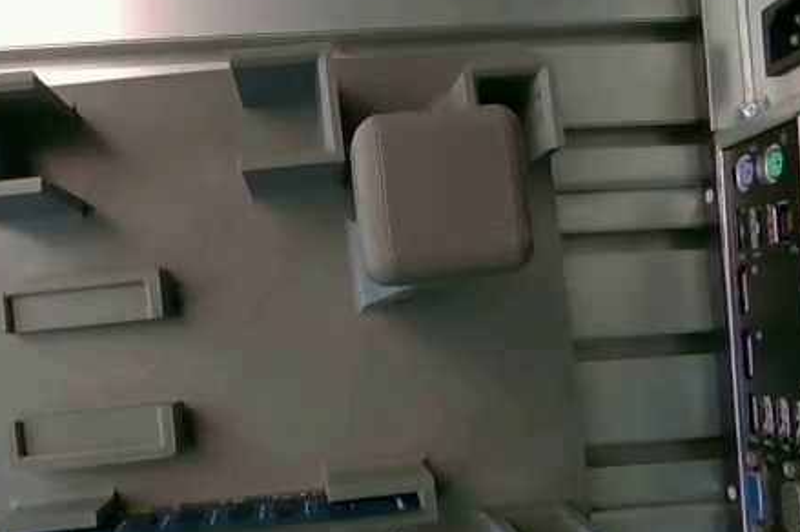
Query: Which vertical edge of the frame is not the closest one to the flat grey plastic holder plate located at column 257, row 383, right or left?
Result: right
Query: If the robot was trying to centre the flat grey plastic holder plate located at column 257, row 383, did its aim overshoot to the right?
Result: yes
